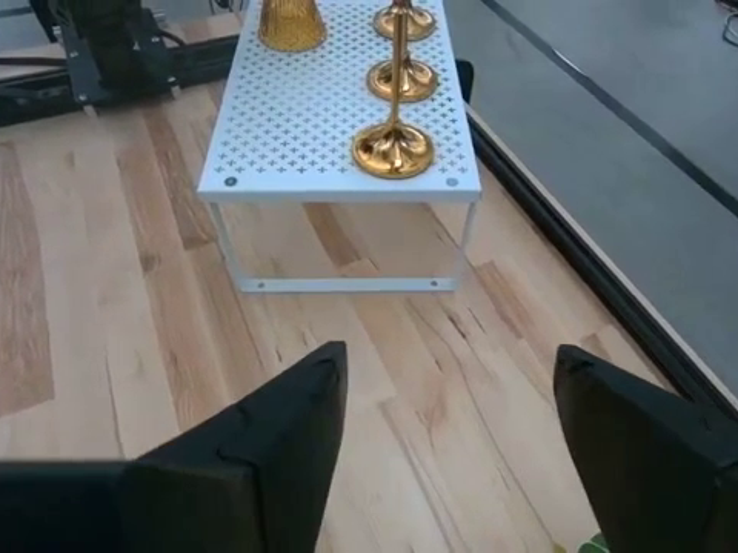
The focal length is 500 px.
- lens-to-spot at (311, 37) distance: 51 cm
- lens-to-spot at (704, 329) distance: 148 cm
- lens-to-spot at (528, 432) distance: 41 cm
